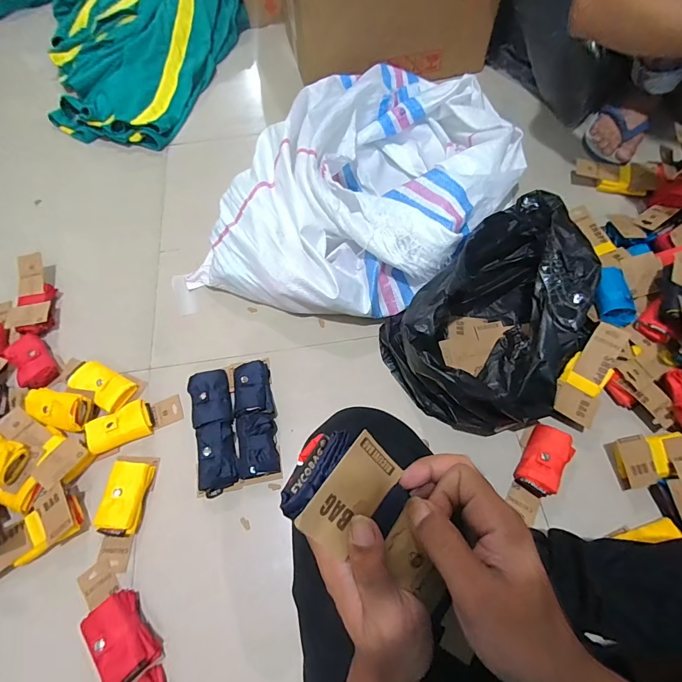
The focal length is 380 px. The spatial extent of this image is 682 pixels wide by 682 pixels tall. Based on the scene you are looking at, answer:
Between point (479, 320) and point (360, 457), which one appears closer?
point (360, 457)

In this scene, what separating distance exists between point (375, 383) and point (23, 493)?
1.843 feet

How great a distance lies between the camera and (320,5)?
2.623ft

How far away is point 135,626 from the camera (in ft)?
1.641

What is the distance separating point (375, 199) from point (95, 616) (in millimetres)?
728

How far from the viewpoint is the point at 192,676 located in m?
0.486

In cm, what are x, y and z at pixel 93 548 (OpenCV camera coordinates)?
(-36.3, 30.4, 56.1)

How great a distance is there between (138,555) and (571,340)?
71.4 cm

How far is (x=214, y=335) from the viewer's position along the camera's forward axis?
2.341 ft

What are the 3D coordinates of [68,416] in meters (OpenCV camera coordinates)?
(-0.433, 0.120, 0.608)

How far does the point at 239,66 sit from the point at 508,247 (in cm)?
90.7

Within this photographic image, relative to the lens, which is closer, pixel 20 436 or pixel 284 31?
pixel 20 436

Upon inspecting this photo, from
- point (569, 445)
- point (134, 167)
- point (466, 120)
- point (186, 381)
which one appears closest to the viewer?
point (569, 445)

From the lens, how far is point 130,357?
2.322ft

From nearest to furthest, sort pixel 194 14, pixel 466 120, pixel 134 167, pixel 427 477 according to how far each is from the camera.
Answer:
1. pixel 427 477
2. pixel 466 120
3. pixel 134 167
4. pixel 194 14

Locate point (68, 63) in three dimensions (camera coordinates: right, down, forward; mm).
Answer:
(-739, -753, 1036)

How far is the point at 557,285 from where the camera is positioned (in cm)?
59.7

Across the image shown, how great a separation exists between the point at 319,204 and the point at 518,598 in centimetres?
60.0

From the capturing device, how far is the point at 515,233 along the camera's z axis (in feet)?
2.283

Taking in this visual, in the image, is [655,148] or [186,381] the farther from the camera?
[655,148]

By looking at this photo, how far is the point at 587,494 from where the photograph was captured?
0.567 m

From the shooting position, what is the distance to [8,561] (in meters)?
0.544

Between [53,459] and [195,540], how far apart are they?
25.7 centimetres
